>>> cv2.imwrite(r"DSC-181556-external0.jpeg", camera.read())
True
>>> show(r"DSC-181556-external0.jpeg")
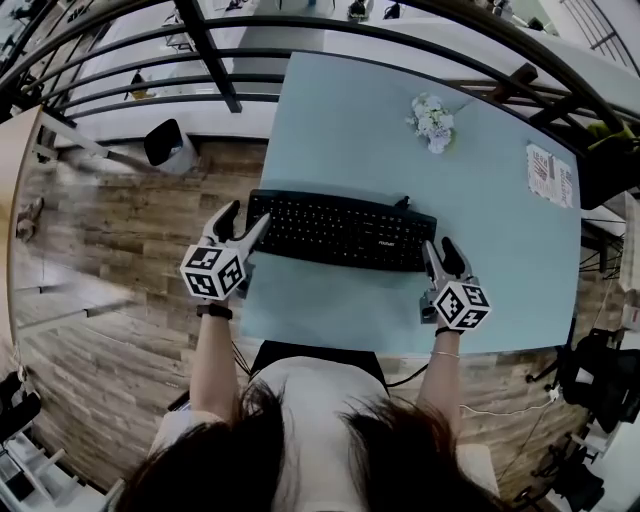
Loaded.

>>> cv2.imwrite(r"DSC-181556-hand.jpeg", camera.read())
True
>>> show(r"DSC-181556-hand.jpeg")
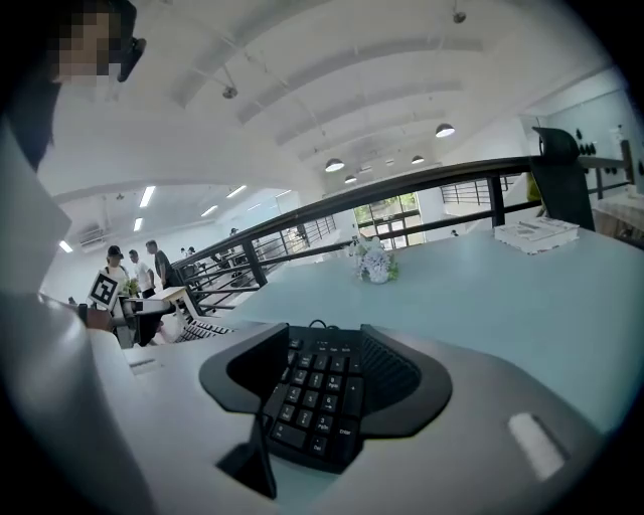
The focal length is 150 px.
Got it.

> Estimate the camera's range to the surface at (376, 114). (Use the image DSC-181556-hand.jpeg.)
Maybe 2981 millimetres.
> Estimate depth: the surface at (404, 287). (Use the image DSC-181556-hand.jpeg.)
The depth is 298 millimetres.
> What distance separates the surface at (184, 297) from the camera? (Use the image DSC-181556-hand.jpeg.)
The surface at (184, 297) sits about 1113 millimetres away.
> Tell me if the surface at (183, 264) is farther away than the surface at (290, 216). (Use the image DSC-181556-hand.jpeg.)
Yes
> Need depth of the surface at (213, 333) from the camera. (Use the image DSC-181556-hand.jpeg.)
I'd estimate 255 millimetres.
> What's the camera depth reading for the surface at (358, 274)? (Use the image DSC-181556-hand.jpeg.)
Maybe 399 millimetres.
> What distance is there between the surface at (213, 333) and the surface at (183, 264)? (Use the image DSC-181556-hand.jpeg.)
Close to 1688 millimetres.
